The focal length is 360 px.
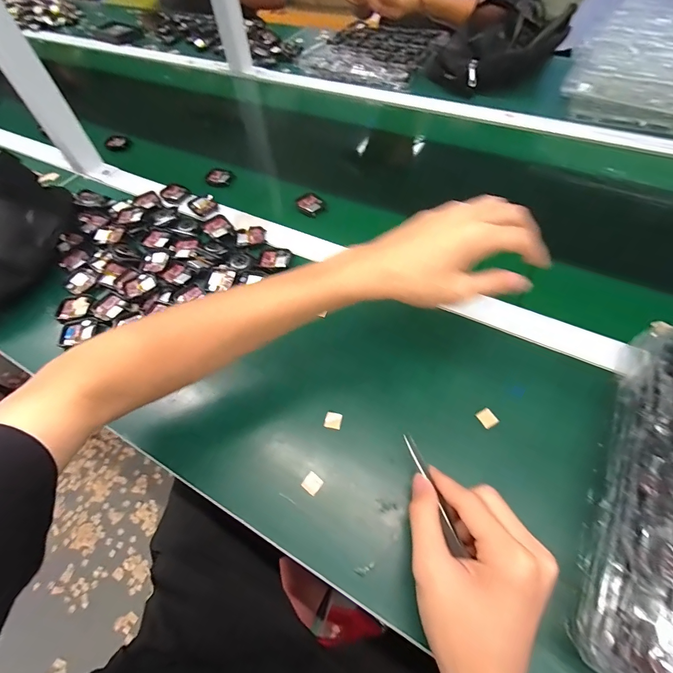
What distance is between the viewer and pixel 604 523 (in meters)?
0.274

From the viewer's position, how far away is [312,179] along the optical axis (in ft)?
4.483

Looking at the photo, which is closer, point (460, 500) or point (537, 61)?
point (460, 500)

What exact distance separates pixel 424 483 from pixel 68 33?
5.514 feet

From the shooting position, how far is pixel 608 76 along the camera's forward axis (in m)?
0.594

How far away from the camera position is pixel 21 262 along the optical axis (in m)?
0.459

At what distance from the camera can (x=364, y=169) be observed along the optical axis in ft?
4.475

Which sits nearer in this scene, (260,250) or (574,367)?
(574,367)

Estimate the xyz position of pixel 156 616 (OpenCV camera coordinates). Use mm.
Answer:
(-215, 334, 434)

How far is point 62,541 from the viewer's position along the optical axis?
1.003 m

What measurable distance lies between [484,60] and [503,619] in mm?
874

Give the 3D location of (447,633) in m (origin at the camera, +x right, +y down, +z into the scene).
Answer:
(0.070, 0.188, 0.230)

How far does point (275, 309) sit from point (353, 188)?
1.257m

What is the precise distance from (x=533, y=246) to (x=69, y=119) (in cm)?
72.5

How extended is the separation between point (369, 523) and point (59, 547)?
1.119 metres

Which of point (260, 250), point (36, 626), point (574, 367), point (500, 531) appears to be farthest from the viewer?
point (36, 626)

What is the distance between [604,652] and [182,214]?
0.647m

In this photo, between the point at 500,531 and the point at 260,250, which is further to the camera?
the point at 260,250

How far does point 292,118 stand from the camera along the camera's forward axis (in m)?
1.202

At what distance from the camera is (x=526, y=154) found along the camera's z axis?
0.778 metres

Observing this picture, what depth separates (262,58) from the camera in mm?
879

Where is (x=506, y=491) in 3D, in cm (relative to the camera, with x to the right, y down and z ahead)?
(16.5, 15.0, 35.1)

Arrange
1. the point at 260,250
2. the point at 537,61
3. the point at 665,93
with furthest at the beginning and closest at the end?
1. the point at 537,61
2. the point at 665,93
3. the point at 260,250
